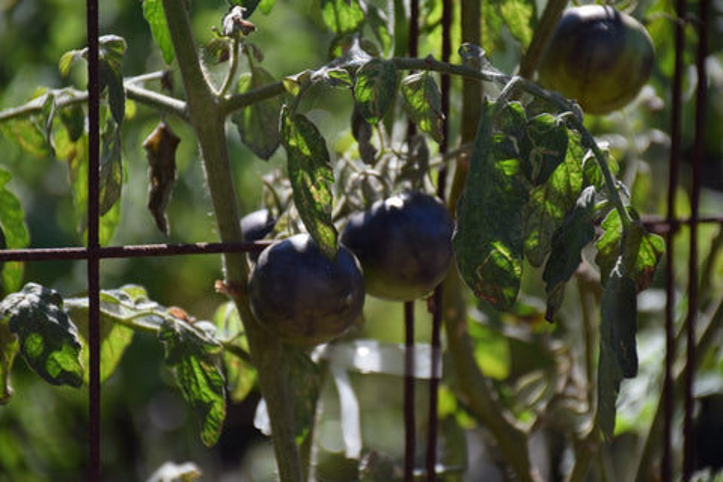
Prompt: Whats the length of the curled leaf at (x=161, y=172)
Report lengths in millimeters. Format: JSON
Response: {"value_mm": 47}

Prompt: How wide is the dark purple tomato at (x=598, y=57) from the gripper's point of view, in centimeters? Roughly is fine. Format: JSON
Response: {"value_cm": 5}

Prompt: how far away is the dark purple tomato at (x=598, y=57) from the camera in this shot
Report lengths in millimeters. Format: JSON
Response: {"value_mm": 695}

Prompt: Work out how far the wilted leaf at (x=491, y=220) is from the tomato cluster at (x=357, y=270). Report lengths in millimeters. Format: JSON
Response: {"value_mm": 102}

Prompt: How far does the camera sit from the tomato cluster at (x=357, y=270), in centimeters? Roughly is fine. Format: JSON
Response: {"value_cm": 63}

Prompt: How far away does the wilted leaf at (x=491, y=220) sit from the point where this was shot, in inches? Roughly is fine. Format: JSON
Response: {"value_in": 21}

